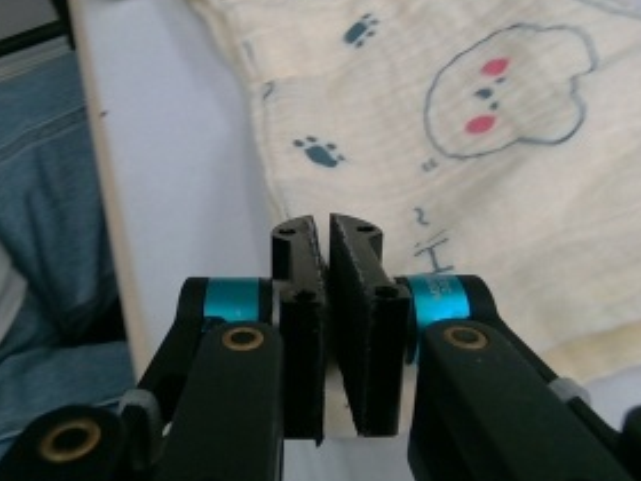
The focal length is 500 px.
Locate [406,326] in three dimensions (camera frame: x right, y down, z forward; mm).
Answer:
(13, 14, 81)

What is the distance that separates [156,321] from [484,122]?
0.130m

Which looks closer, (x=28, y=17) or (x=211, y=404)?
(x=211, y=404)

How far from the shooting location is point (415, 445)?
7.6 cm

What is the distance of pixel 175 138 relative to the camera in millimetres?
195

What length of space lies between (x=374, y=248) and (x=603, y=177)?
0.100 meters

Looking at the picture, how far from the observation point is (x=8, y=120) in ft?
1.061

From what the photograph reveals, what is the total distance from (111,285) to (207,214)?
18.9 cm

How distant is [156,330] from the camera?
0.504ft

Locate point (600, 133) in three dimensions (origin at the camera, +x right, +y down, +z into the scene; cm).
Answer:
(9.0, -3.5, 17.1)

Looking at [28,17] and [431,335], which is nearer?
[431,335]

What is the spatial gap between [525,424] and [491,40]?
0.177 metres

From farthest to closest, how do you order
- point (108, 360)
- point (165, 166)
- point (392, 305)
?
1. point (108, 360)
2. point (165, 166)
3. point (392, 305)

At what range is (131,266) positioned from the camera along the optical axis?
0.168m

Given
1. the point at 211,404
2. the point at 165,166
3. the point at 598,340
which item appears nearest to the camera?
the point at 211,404

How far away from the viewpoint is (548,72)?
18.6 cm

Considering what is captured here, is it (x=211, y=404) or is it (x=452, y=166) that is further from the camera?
(x=452, y=166)

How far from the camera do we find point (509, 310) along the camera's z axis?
0.478ft

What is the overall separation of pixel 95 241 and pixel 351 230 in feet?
0.869

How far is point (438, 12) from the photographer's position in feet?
0.686

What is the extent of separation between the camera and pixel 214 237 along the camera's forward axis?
16.9cm

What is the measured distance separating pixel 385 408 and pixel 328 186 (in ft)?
0.332

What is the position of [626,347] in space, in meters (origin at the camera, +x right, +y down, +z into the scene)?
(0.079, 0.028, 0.138)
